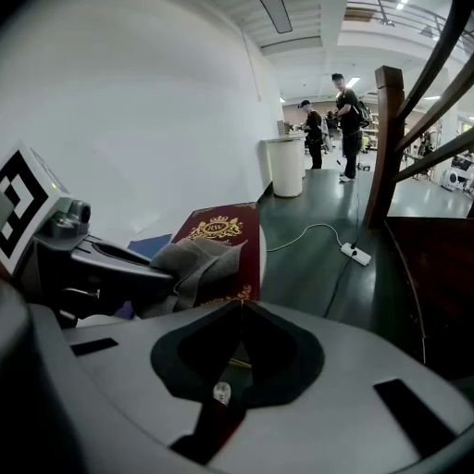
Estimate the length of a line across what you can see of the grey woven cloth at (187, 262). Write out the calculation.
Real span: about 6.5 cm
Edges: (182, 240), (196, 298)
Span in the image = sqrt((196 - 182)^2 + (298 - 240)^2) = 60 px
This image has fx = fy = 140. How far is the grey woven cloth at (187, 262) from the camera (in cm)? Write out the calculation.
Distance from the camera = focal length * real span / span in the image = 140 * 6.5 / 60 = 15.2 cm
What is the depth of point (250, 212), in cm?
25.8
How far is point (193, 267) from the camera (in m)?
0.15
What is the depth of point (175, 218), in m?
0.69
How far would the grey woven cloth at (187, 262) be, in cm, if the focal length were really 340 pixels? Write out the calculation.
Distance from the camera = focal length * real span / span in the image = 340 * 6.5 / 60 = 36.8 cm
